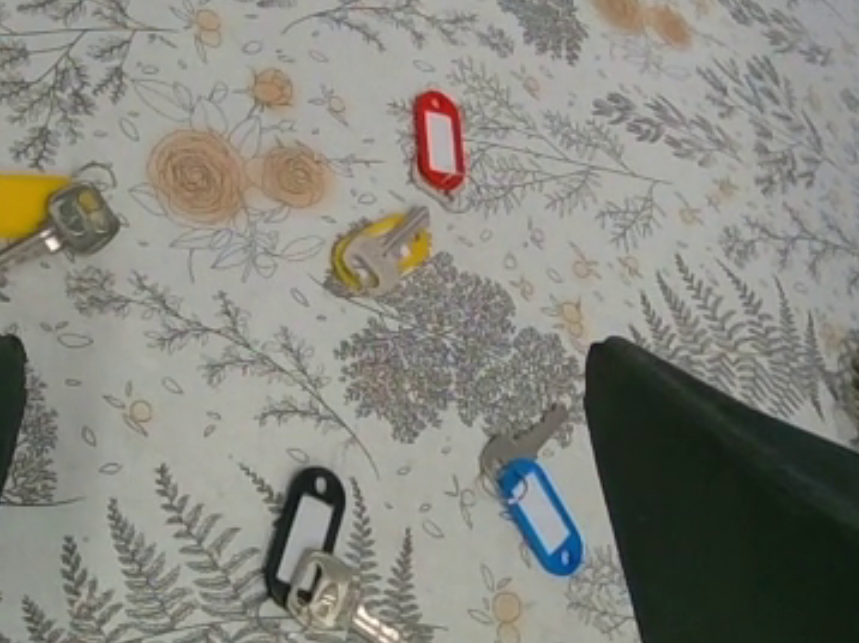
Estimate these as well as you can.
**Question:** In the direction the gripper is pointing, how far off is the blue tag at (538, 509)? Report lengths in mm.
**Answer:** 70

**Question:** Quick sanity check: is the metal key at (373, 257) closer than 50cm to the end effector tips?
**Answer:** Yes.

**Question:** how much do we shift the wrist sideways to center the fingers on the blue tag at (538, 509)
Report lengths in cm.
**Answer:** 8.8 to the right

